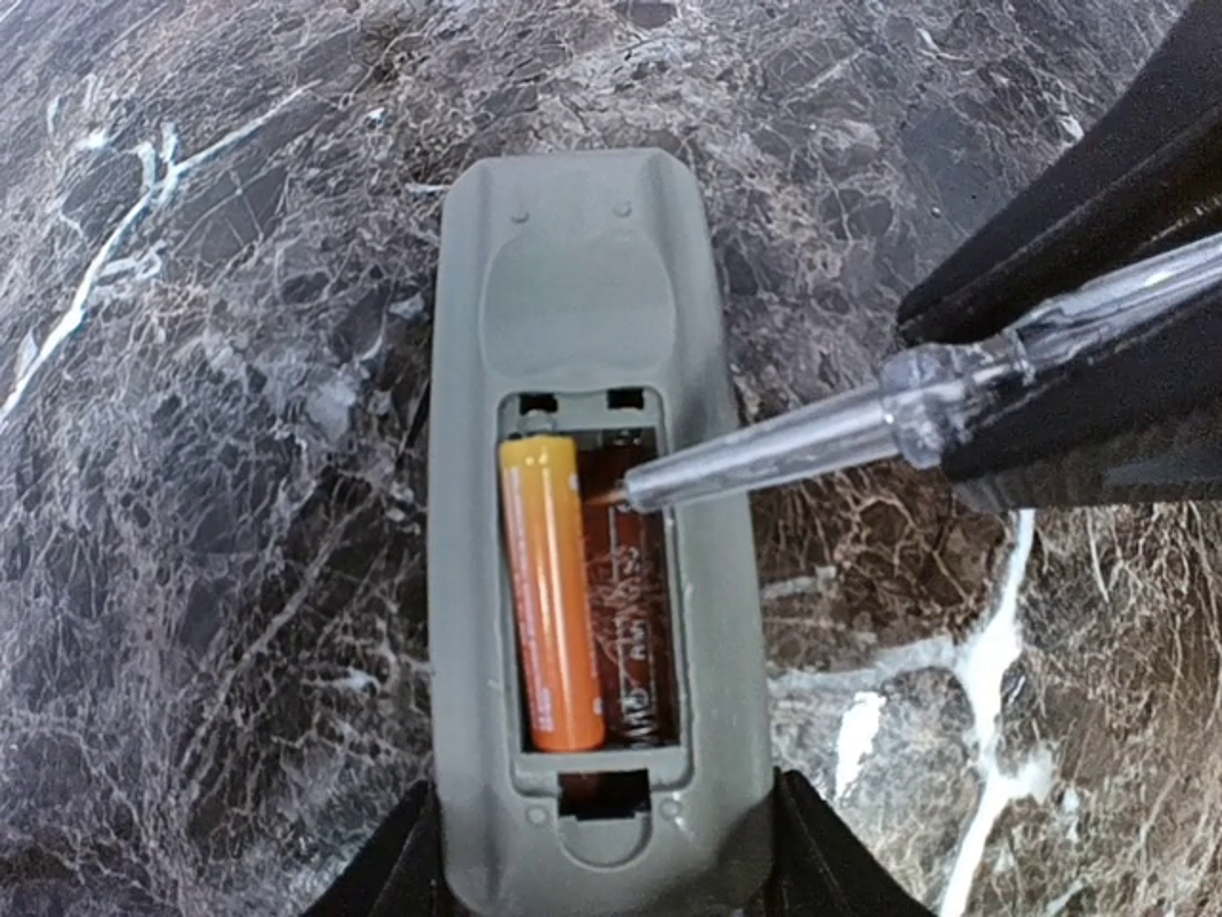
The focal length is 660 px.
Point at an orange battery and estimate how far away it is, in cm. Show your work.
Pixel: (541, 497)
Endpoints: (534, 436), (567, 752)
Size in the image = sqrt((567 - 534)^2 + (752 - 436)^2) = 318 px
Real size ≈ 4.3 cm
Distance from the camera = focal length * real size / size in the image = 660 * 4.3 / 318 = 8.9 cm
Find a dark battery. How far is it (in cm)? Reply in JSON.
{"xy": [625, 549], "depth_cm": 9.6}
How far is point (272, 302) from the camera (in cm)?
12.4
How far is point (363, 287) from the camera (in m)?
0.125
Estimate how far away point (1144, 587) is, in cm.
10.6
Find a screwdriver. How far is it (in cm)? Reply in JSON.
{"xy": [930, 396], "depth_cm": 5.9}
